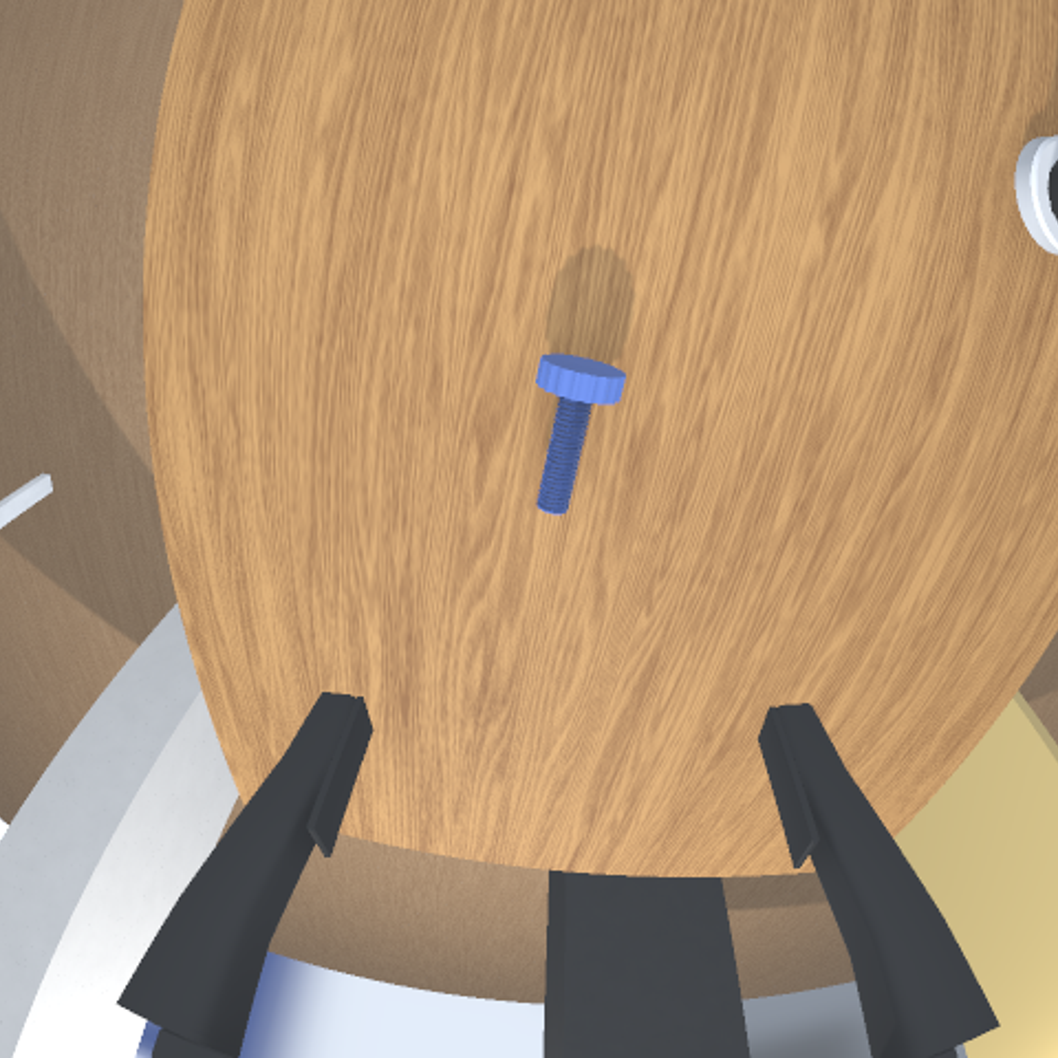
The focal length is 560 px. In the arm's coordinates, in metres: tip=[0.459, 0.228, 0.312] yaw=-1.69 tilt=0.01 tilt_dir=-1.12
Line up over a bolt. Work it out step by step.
Bolt: pixel (571, 419)
Going straight down, the gripper lands at: (569, 419)
Gap right in the image: about 0.001 m
Gap up in the image: about 0.000 m
Image right, in the arm's axes = (cos(yaw), sin(yaw)) = (cos(-1.69), sin(-1.69)) = (-0.119, -0.993)
Image up, in the arm's axes = (-sin(yaw), cos(yaw)) = (0.993, -0.119)
Move = gap right * image right + gap up * image up = 0.001 * (-0.119, -0.993) + 0.000 * (0.993, -0.119) = (0.000, -0.001) m
Goal = tip + move = (0.459, 0.228) + (0.000, -0.001) = (0.459, 0.227) m
Distance to move = sqrt(0.000^2 + (-0.001)^2) = 0.001 m
Lined up before the move (within 0.02 m)? 0.001 < 0.02, so yes
